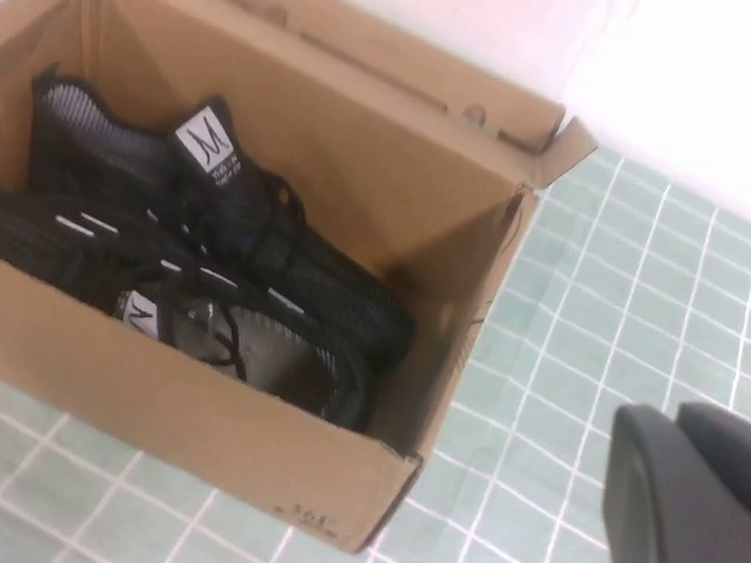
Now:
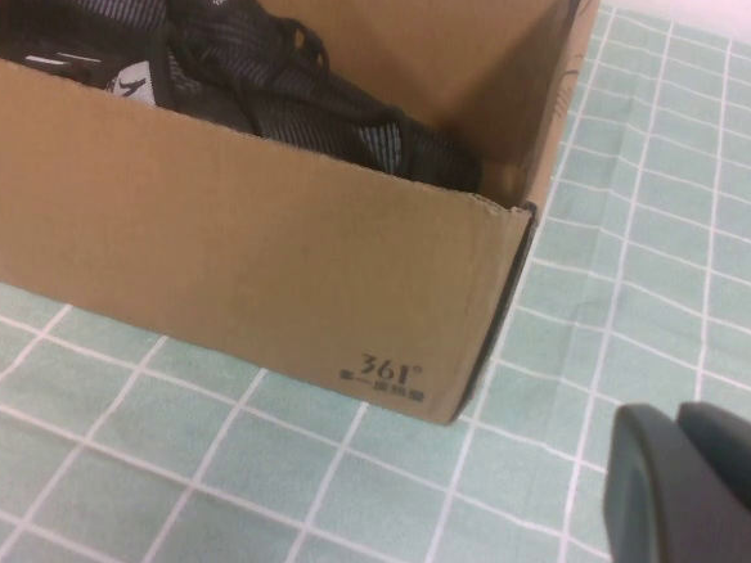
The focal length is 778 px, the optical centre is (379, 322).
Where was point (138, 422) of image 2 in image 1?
[113, 529]
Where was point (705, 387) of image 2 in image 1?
[559, 537]
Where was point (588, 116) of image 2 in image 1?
[523, 256]
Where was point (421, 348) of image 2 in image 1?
[335, 514]
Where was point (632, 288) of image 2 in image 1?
[521, 440]
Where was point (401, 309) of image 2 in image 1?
[322, 492]
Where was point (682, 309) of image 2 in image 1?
[558, 462]
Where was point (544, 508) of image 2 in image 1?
out of view
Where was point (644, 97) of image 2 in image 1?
[577, 241]
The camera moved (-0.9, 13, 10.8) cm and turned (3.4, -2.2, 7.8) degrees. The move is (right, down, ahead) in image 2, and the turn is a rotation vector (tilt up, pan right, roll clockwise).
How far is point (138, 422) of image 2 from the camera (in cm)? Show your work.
Match in image 1: (113, 529)
Lens distortion: small
With the camera's turn undone = (113, 529) rotated by (-3.4, 2.2, -7.8) degrees = (175, 609)
Parallax in y = 609 - 422 = 187 px
Pixels from centre = 609 - 322 = 287 px
Depth = (focal length * move down - pixels from centre * move ahead) / parallax = (778 * 13 - 287 * 10.8) / 187 = (10114 - 3099.6) / 187 = 7014.4 / 187 = 37.5 cm
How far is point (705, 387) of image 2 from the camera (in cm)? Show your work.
Match in image 1: (559, 537)
Lens distortion: small
With the camera's turn undone = (559, 537) rotated by (-3.4, 2.2, -7.8) degrees = (626, 561)
Parallax in y = 561 - 387 = 174 px
Pixels from centre = 561 - 322 = 239 px
Depth = (focal length * move down - pixels from centre * move ahead) / parallax = (778 * 13 - 239 * 10.8) / 174 = (10114 - 2581.2) / 174 = 7532.8 / 174 = 43.3 cm
